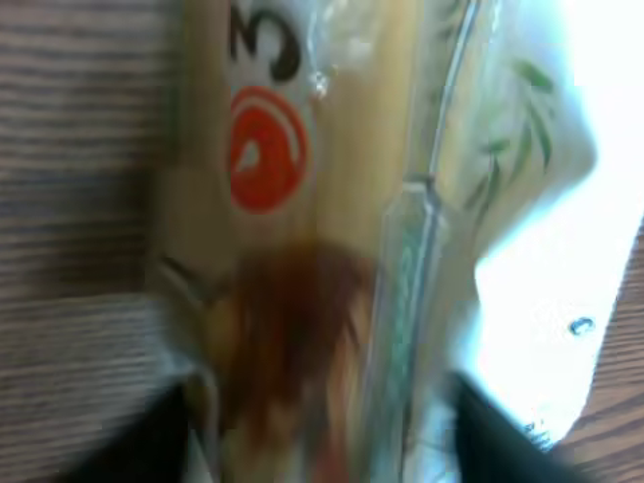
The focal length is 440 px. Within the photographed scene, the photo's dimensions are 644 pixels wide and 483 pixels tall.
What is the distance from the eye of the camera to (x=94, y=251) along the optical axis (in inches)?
4.44

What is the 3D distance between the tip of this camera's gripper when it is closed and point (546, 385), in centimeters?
9.2

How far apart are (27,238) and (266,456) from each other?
8.4cm

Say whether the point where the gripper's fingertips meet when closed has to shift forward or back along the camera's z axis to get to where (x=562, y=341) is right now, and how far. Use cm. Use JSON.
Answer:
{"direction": "forward", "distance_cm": 4.7}

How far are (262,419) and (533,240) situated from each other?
9.6cm

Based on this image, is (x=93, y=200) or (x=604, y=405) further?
(x=604, y=405)

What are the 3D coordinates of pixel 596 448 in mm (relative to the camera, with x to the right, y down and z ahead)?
(103, 78, 163)

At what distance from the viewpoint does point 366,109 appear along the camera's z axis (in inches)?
2.91

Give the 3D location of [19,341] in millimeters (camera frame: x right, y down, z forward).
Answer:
(-81, 27, 115)

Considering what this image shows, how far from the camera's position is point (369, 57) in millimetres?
72

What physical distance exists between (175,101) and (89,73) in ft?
0.07

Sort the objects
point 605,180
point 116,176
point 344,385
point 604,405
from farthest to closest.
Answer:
point 604,405, point 605,180, point 116,176, point 344,385

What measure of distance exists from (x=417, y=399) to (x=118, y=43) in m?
0.10

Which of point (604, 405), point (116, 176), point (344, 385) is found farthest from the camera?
point (604, 405)

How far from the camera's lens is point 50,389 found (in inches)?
4.74

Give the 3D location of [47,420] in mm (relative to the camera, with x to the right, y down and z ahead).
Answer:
(-78, 51, 123)

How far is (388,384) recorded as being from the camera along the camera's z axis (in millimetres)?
76

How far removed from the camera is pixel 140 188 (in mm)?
111

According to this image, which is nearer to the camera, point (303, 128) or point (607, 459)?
point (303, 128)

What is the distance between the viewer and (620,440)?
0.16 m

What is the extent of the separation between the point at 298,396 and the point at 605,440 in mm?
152

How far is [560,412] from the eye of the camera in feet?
0.49

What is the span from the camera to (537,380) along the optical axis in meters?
0.14

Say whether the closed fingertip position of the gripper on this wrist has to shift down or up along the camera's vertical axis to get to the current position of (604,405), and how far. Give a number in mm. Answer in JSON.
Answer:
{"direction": "down", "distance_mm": 26}

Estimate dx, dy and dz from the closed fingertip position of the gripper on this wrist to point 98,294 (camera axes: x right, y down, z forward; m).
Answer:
(-0.058, -0.020, 0.021)

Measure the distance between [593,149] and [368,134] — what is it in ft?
0.28

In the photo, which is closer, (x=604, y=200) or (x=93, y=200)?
(x=93, y=200)
